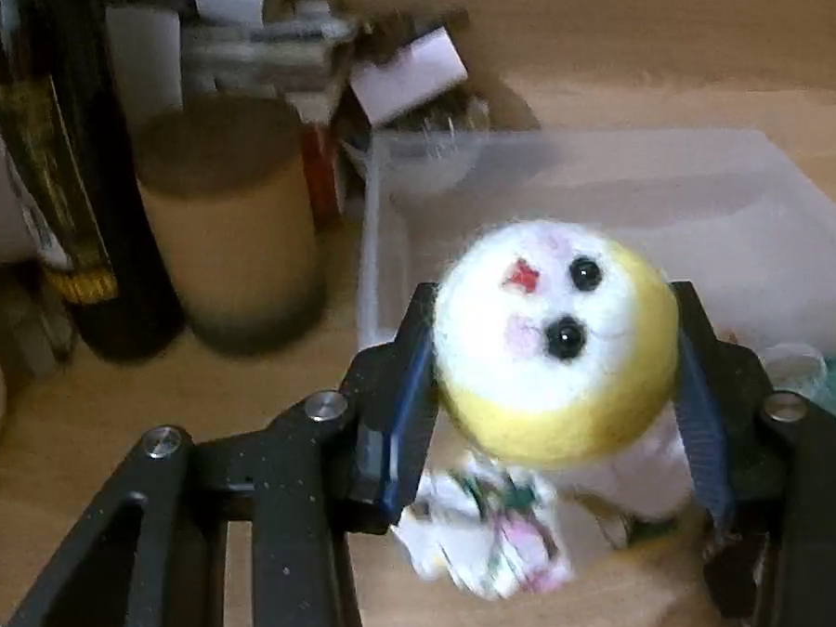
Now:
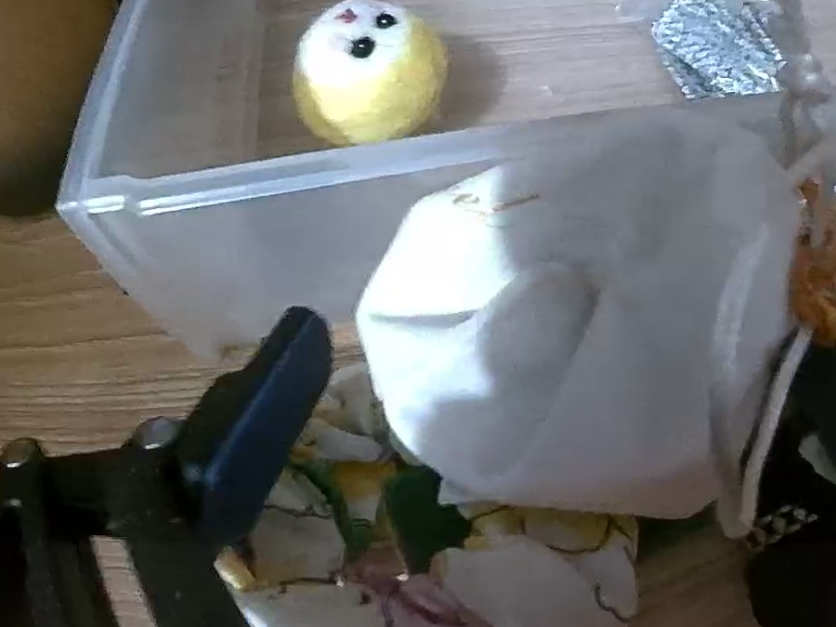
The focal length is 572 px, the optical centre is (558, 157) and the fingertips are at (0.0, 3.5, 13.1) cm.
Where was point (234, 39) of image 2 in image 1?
[397, 265]
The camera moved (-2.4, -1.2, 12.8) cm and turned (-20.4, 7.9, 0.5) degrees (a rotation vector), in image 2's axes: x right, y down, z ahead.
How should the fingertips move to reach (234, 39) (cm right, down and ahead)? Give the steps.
In image 1: (397, 265)
Lens distortion: too large to triangulate
Depth ≈ 16.7 cm
Right of the camera ≈ -10.9 cm
Down from the camera ≈ -4.0 cm
From the fingertips = (right, down, depth) - fingertips = (-10.9, -4.0, 16.7) - (0.0, 3.5, 13.1) = (-10.9, -7.5, 3.6) cm
Is that point where the fingertips would close? no
